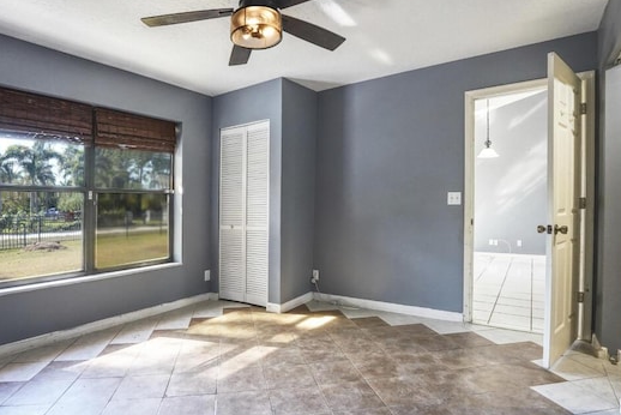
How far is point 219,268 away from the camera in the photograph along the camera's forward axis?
12.5 feet

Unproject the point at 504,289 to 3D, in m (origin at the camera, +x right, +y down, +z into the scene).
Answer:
(2.31, 1.00, 4.38)

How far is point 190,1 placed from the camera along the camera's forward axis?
2.08m

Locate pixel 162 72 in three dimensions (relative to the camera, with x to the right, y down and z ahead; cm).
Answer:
(-137, -124, 319)

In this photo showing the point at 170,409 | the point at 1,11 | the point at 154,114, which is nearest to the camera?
the point at 170,409

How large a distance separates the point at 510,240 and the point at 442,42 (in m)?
5.86

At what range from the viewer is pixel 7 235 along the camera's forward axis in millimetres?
2459

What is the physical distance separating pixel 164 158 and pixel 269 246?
4.70 feet

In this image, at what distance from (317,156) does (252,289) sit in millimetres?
1605

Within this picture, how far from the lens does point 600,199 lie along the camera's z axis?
8.42ft

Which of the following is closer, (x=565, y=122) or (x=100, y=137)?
(x=565, y=122)

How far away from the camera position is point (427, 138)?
131 inches

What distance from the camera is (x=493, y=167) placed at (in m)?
7.70

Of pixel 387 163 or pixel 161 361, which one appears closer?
pixel 161 361

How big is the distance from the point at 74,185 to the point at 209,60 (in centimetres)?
155

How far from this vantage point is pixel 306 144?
3784mm

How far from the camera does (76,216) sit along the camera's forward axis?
9.38 feet

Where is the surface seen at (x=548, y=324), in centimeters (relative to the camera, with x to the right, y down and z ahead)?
(146, 72, 226)

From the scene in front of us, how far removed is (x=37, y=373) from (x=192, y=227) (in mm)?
1899

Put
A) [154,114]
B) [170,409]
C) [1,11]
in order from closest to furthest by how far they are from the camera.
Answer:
1. [170,409]
2. [1,11]
3. [154,114]

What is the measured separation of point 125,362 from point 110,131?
1.98 meters

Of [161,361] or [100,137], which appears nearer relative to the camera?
[161,361]

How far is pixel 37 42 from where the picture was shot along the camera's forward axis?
249 centimetres
